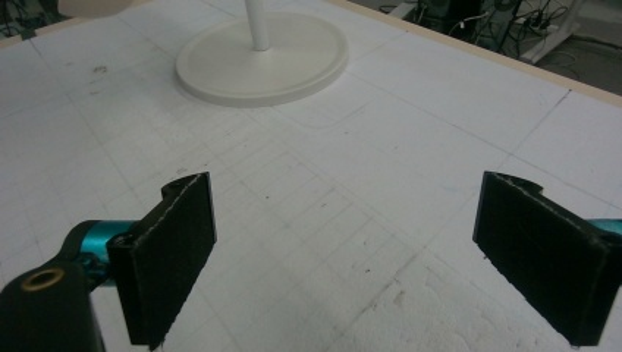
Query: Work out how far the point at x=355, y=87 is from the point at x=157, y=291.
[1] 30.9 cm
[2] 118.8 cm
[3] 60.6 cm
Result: [1] 30.9 cm
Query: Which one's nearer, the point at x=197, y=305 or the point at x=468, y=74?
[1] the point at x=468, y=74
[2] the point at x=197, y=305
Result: [2] the point at x=197, y=305
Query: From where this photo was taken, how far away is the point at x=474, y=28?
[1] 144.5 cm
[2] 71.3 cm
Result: [1] 144.5 cm
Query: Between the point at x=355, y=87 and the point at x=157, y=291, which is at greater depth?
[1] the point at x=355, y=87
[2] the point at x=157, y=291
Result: [1] the point at x=355, y=87
